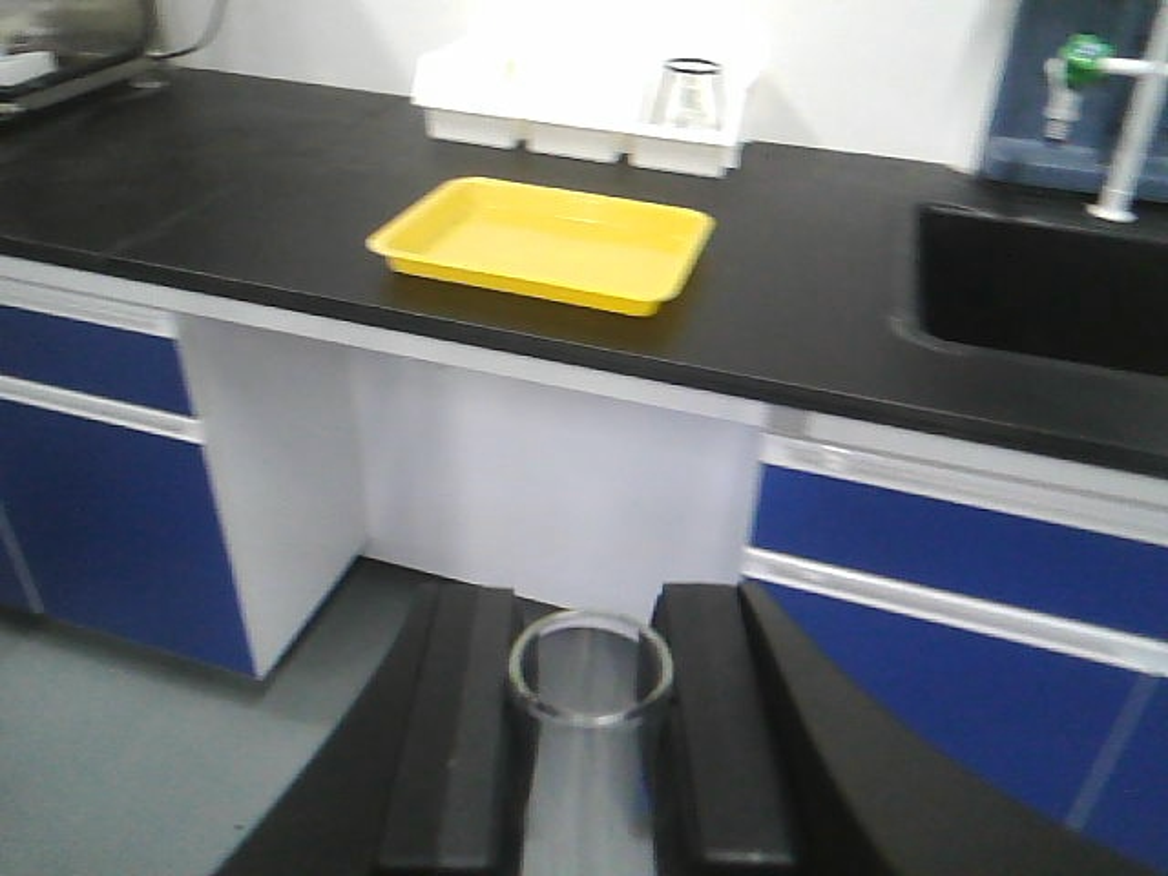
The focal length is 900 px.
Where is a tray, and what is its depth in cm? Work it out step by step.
Location: (557, 245)
Edges: (395, 218), (690, 267)
Size in the image = √((690 - 395)² + (267 - 218)²) = 299 px
Physical size ≈ 33.6 cm
Depth = focal length × physical size / size in the image = 900 × 33.6 / 299 = 101.1 cm
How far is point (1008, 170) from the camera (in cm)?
124.9
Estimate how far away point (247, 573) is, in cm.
125.5
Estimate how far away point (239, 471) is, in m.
1.191
